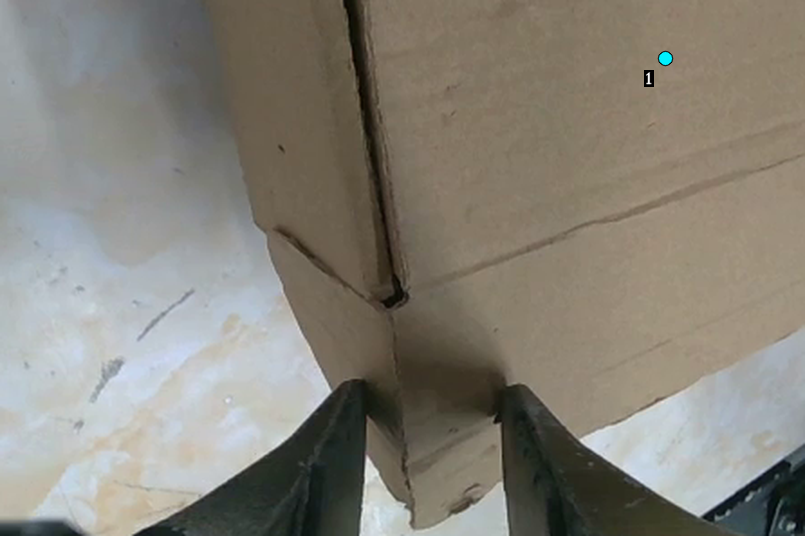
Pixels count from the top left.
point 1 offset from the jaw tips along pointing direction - 44 millimeters
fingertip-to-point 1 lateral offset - 42 millimeters right
